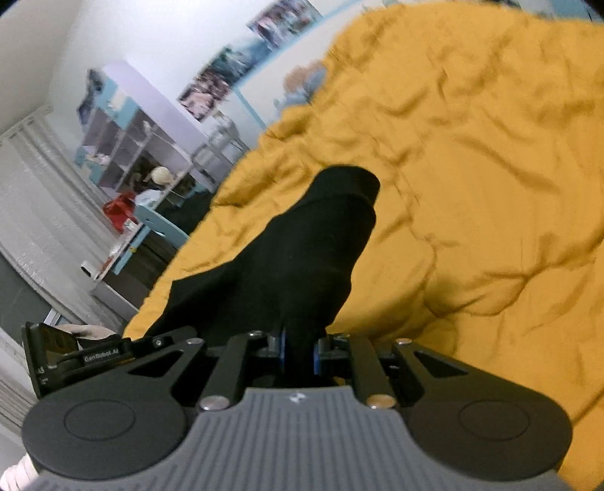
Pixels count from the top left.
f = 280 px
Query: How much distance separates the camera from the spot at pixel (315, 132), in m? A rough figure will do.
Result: ~0.71 m
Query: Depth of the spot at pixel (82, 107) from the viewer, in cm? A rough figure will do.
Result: ~199 cm
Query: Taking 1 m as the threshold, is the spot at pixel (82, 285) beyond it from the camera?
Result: yes
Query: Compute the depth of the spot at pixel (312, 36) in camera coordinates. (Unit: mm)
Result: ~1426 mm
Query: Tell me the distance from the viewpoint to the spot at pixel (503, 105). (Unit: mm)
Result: ~284 mm
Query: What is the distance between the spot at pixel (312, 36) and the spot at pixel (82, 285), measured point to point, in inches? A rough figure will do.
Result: ~111 in
